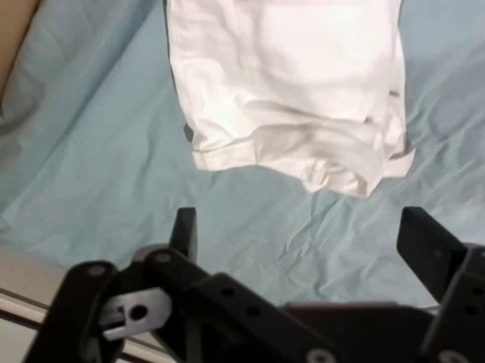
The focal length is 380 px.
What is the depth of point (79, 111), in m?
0.495
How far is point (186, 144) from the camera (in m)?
0.537
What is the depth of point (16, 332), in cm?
108.6
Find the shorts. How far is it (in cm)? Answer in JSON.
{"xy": [293, 76], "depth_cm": 37.1}
